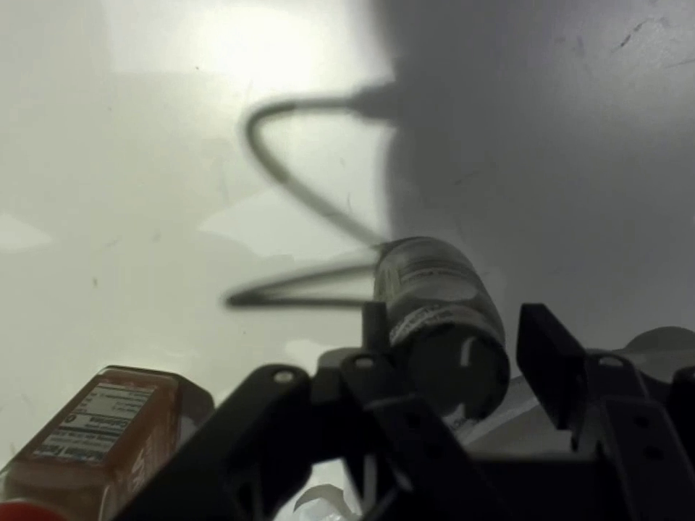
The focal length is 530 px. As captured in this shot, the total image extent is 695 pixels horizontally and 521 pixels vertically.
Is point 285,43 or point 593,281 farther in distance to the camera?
point 593,281

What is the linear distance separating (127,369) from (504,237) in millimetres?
195

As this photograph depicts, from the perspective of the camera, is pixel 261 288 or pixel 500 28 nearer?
pixel 500 28

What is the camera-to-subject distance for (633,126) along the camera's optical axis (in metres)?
0.22

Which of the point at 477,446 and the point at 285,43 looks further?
the point at 477,446

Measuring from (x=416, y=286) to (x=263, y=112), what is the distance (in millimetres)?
102

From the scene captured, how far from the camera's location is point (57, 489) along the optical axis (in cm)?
19.3

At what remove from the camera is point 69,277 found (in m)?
0.26

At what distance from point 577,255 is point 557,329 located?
0.11 m

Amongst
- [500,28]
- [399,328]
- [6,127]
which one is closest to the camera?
[399,328]

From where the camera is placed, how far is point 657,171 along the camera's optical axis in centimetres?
22.3

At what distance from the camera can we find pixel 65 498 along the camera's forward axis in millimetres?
190

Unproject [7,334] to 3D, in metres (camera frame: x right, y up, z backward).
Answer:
(-0.171, -0.037, -0.271)

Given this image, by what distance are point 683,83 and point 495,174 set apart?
8.1 cm

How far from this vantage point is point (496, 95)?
218mm

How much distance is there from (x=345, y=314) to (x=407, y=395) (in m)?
0.15

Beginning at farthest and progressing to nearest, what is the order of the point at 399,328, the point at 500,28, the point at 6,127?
the point at 6,127, the point at 500,28, the point at 399,328

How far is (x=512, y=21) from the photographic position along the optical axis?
0.21m

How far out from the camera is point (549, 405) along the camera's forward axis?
0.14 meters

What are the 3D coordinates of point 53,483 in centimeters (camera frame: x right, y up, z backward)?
(-10.6, -8.1, -19.4)

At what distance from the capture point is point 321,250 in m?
0.24

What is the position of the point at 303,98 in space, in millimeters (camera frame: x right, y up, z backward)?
(-18, 68, -224)

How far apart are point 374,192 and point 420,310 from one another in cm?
7.9
